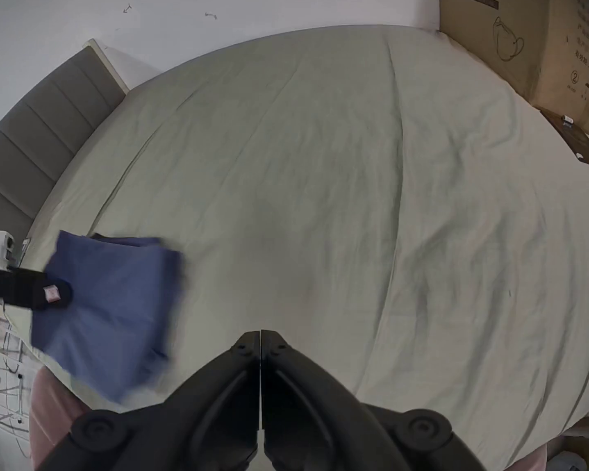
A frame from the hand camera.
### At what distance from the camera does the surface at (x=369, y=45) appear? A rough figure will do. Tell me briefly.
49 cm, roughly.

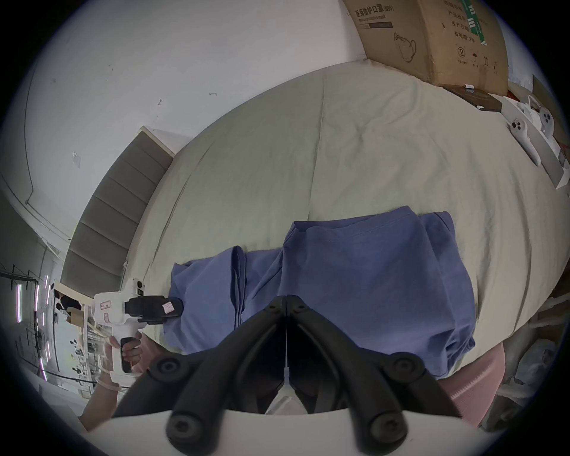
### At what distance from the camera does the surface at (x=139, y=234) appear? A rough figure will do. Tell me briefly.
63 cm, roughly.

